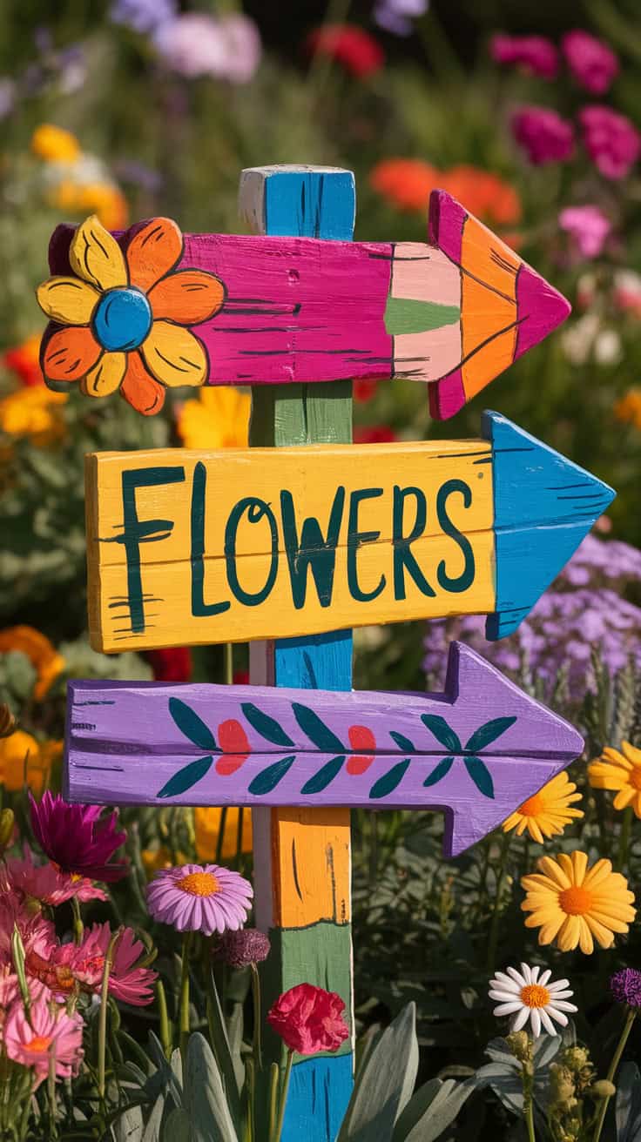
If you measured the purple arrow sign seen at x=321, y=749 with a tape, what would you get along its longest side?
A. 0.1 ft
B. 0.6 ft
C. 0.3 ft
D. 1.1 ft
D.
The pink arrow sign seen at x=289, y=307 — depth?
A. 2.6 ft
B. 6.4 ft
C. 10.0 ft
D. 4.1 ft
D.
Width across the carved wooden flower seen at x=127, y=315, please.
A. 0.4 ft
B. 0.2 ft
A.
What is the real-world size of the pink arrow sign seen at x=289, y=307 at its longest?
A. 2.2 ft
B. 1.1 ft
B.
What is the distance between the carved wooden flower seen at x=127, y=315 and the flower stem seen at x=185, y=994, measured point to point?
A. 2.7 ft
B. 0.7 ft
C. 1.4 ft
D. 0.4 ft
C.
